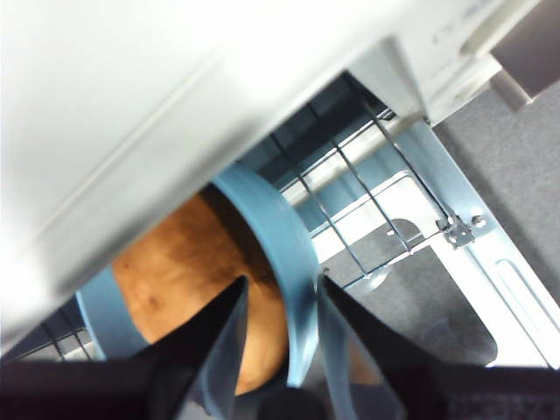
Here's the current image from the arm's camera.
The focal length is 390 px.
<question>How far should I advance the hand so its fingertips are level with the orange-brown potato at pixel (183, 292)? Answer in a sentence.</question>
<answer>The orange-brown potato at pixel (183, 292) lies ahead of the gripper tips, along the gripper axis, by 7 mm.</answer>
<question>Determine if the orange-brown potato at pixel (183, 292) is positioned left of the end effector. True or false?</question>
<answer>True.</answer>
